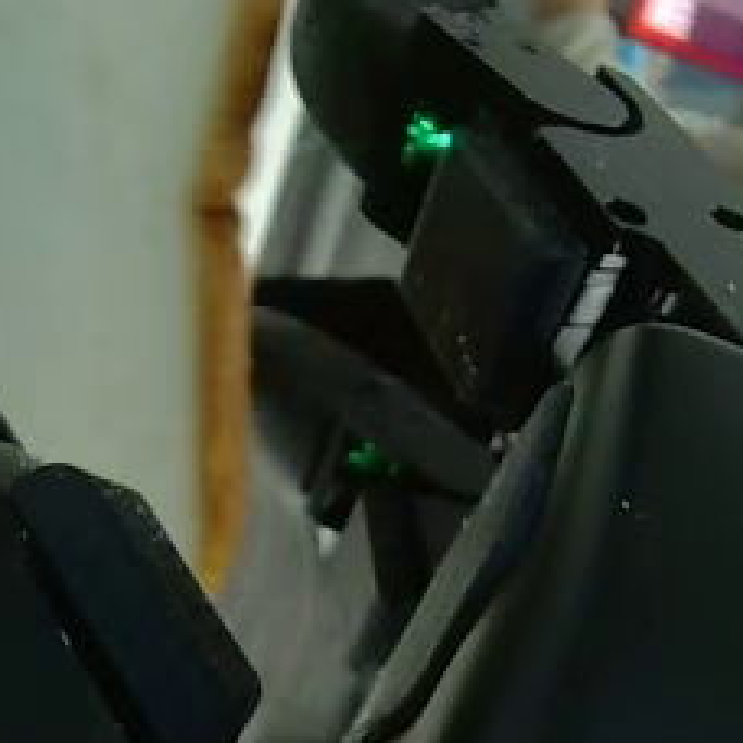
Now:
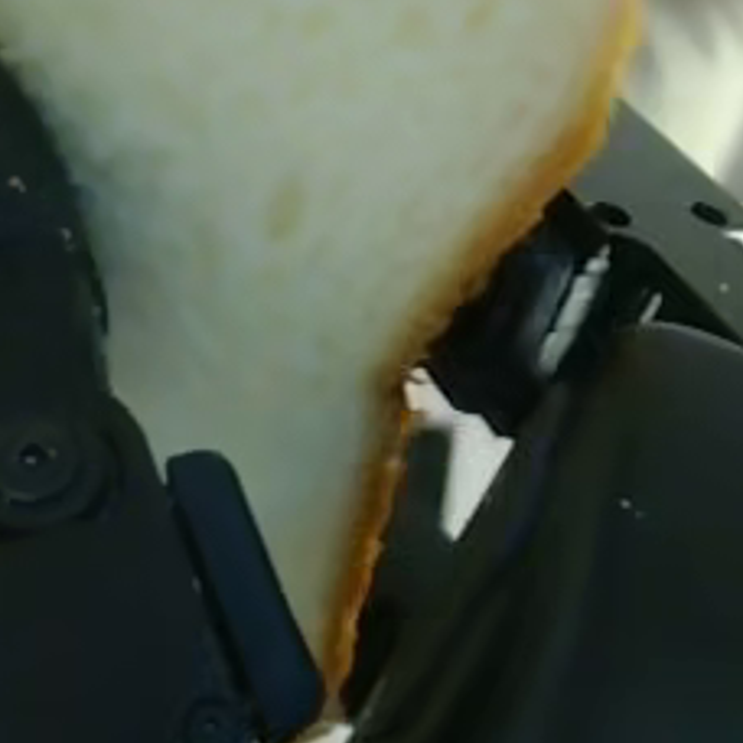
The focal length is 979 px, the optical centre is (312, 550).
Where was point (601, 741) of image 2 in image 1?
on the gripper
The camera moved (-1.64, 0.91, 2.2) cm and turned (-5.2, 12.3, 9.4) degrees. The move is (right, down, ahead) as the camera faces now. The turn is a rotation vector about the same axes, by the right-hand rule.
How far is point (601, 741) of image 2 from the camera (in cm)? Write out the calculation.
Match in image 1: it moves with the camera, so can't triangulate
Estimated depth ≈ 5.8 cm
